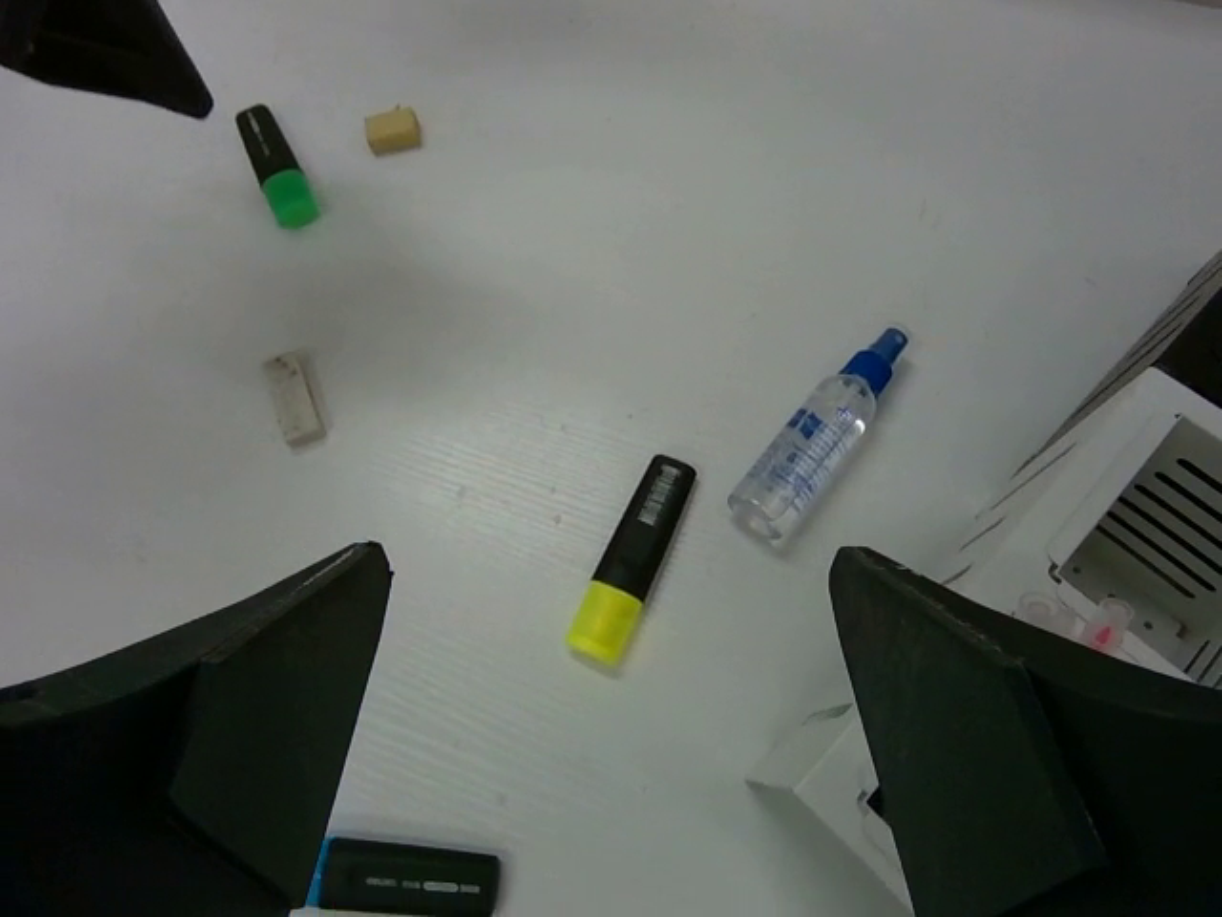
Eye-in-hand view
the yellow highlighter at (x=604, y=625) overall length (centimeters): 10.3
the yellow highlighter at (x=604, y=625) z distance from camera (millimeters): 344
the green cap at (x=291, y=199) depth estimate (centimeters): 45.5
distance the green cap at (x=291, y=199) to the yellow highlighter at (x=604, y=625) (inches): 12.6
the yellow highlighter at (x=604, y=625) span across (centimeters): 2.7
